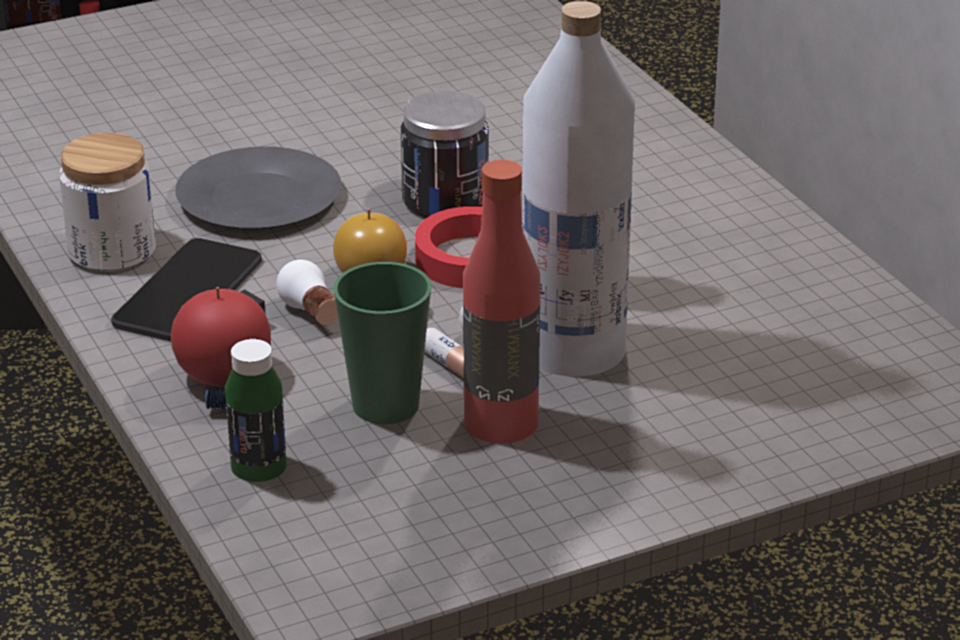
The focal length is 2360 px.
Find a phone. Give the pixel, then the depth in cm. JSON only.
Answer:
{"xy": [183, 283], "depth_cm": 206.0}

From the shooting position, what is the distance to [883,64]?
10.127 ft

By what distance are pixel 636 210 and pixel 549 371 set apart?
0.28 metres

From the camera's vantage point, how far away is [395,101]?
236.8 centimetres

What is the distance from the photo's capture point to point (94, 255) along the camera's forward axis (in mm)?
2077

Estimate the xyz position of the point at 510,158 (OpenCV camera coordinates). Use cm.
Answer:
(2.9, -15.5, 226.7)

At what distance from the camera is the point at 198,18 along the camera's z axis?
2.53m

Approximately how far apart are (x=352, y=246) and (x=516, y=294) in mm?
279

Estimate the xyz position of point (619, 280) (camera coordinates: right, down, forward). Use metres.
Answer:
(0.113, -0.032, 1.921)

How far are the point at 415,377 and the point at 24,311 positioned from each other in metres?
1.54

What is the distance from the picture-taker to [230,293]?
1922 millimetres

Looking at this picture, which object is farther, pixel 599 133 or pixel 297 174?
pixel 297 174

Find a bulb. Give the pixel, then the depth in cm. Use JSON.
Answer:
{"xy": [307, 291], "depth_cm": 200.5}

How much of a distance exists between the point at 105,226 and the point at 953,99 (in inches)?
51.27

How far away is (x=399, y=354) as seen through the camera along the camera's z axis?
185.2cm

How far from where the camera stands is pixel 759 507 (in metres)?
1.80

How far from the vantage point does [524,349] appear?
6.002 ft

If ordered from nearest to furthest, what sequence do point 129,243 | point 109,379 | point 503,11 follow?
point 109,379 → point 129,243 → point 503,11

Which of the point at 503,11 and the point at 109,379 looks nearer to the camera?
the point at 109,379
